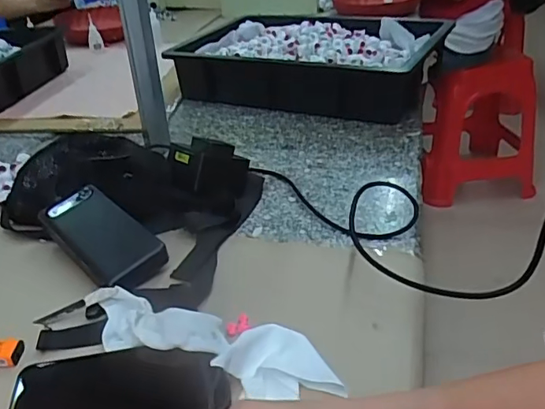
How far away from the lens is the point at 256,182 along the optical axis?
2.177 feet

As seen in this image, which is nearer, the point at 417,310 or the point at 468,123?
the point at 417,310

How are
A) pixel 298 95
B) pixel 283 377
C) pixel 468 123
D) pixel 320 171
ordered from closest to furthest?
pixel 283 377 < pixel 320 171 < pixel 298 95 < pixel 468 123

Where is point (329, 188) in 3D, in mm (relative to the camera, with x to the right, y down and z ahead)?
(70, -20, 663)

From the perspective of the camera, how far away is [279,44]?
0.94 meters

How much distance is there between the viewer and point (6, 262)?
0.57m

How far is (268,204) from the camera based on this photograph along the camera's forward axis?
640mm

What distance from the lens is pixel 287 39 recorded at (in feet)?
3.11

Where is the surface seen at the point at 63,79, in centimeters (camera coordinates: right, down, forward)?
(-47.5, -28.4, 116.4)

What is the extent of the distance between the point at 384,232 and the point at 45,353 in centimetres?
35.2

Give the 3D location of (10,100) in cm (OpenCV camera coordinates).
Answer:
(-53.2, -21.1, 103.4)

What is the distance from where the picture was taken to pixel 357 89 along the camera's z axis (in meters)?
0.82

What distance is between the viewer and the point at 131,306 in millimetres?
460

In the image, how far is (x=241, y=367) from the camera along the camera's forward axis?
40.1 centimetres

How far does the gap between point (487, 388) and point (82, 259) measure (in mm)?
388

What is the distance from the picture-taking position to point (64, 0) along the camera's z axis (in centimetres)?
178.7

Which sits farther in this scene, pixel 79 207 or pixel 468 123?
pixel 468 123

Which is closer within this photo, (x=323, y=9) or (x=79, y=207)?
(x=79, y=207)

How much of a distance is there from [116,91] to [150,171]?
582mm

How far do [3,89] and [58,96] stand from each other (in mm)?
130

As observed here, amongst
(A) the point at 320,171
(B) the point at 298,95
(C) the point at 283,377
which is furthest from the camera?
(B) the point at 298,95

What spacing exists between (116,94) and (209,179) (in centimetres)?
60.0
